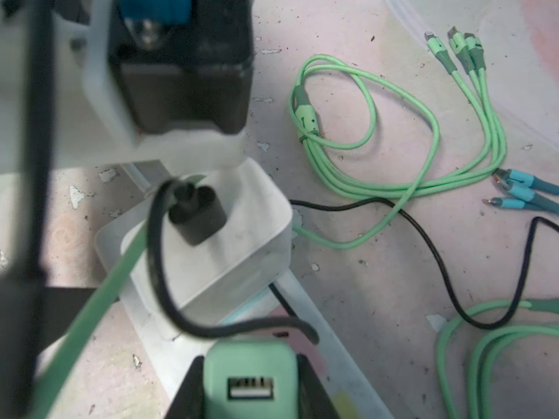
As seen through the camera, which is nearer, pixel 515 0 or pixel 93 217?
pixel 93 217

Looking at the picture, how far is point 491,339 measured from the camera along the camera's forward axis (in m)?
0.178

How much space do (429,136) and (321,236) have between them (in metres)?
0.107

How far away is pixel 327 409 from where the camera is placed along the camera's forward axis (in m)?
0.073

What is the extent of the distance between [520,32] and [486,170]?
0.132 meters

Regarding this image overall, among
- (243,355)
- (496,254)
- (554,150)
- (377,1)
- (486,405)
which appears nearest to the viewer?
(243,355)

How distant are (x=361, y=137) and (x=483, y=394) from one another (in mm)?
154

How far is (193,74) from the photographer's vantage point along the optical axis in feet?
0.182

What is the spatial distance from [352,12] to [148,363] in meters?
0.289

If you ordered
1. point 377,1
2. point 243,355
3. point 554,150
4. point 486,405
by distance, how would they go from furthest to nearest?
1. point 377,1
2. point 554,150
3. point 486,405
4. point 243,355

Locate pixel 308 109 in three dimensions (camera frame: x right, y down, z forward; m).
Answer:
(0.020, -0.068, 0.214)

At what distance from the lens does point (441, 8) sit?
26.2cm

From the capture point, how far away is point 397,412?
0.162 metres

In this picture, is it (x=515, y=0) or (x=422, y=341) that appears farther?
(x=515, y=0)

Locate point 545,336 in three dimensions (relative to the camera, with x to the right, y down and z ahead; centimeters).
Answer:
(14.8, 6.6, 18.3)

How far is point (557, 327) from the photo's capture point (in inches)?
7.14

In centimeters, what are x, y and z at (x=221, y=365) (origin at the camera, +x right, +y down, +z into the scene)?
(-1.6, 3.9, 7.6)

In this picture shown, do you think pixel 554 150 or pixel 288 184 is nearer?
pixel 288 184

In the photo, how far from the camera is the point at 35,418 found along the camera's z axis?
5.7 cm

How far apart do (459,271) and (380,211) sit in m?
0.055

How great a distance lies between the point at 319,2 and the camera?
255 mm

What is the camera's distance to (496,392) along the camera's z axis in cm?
17.1

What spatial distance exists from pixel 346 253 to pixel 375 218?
0.029 m
